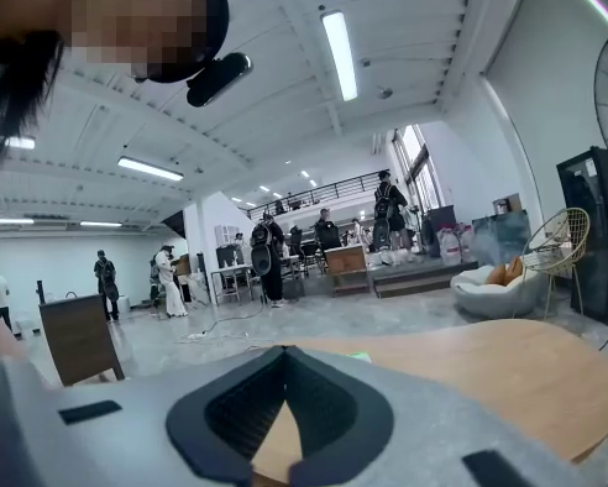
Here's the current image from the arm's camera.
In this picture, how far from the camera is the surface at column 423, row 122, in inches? 106.9 in
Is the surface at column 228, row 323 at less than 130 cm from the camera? no
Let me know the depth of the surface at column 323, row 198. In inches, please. 235.4 in
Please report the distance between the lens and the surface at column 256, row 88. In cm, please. 191.1 cm
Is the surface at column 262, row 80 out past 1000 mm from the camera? yes
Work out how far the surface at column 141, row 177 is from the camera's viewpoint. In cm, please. 282.4 cm
